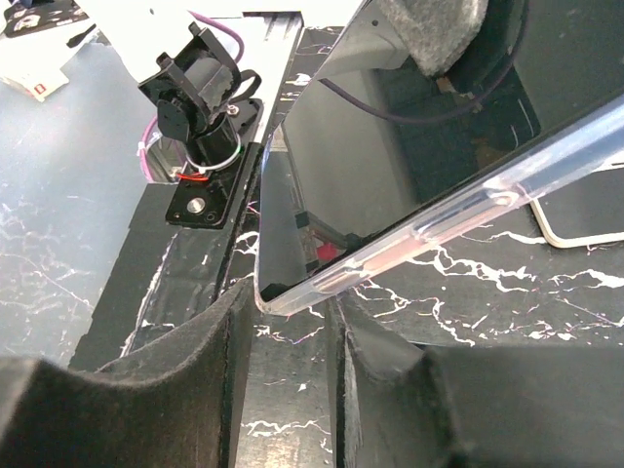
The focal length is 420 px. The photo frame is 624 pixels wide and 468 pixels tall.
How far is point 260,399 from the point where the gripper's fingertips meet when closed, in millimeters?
237

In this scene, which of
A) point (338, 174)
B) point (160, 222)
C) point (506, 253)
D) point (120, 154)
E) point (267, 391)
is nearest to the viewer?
point (338, 174)

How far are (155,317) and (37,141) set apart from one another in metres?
0.361

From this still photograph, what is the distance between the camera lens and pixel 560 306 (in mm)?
354

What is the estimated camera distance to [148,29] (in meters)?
0.360

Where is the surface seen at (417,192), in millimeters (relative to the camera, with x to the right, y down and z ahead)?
(20, -8, 79)

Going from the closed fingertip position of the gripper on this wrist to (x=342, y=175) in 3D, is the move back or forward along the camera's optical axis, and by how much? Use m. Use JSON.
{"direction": "back", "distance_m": 0.040}

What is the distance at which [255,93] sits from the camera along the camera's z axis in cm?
56.8

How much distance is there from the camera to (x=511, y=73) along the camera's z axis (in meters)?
0.067

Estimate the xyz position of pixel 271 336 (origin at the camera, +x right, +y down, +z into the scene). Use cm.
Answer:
(-3.6, 9.2, 37.9)

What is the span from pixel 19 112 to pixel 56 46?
0.138 meters

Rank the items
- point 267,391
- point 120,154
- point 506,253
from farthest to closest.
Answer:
point 120,154
point 506,253
point 267,391

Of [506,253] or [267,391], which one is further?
[506,253]

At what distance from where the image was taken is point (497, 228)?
1.319 feet

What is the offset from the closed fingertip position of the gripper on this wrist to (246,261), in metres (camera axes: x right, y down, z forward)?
(-0.057, 0.009, 0.276)

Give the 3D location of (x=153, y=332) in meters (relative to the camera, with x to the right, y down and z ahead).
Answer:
(-0.151, 0.094, 0.399)

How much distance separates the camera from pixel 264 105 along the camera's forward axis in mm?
550

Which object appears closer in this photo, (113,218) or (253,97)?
(113,218)

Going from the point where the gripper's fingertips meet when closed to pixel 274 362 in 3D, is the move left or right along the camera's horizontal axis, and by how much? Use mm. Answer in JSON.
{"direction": "left", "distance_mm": 24}

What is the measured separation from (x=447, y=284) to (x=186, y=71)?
30.3 centimetres

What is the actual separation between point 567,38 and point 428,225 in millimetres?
34

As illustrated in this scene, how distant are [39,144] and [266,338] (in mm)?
451

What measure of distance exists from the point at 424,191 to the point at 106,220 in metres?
0.482

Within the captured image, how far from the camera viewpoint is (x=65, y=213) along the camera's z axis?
0.503 meters

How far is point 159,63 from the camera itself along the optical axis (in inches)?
14.40

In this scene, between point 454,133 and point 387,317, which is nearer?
point 454,133

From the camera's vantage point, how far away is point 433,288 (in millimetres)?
380
